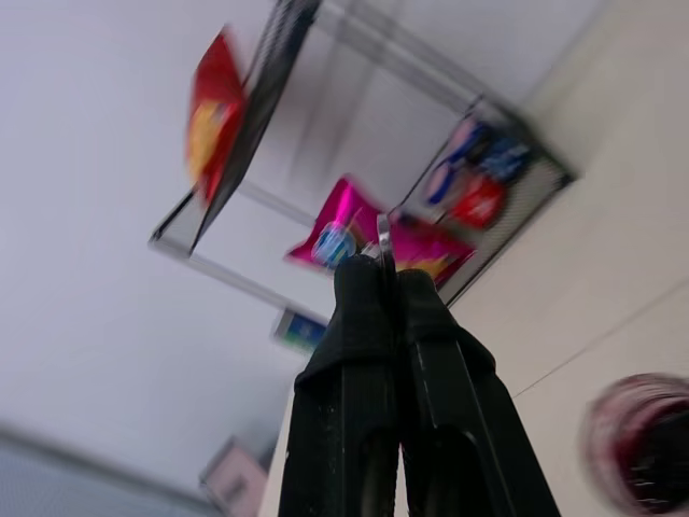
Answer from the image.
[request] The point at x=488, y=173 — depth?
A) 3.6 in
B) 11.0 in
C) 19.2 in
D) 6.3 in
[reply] C
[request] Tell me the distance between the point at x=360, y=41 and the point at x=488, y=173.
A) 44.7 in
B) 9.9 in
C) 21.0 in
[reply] B
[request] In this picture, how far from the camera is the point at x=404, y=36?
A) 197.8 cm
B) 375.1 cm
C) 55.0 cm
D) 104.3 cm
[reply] C
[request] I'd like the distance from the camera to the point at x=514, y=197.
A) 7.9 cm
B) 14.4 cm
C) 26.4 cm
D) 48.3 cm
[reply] D
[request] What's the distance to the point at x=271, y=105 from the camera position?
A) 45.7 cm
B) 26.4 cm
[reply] A
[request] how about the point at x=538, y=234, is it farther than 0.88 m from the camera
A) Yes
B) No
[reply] B
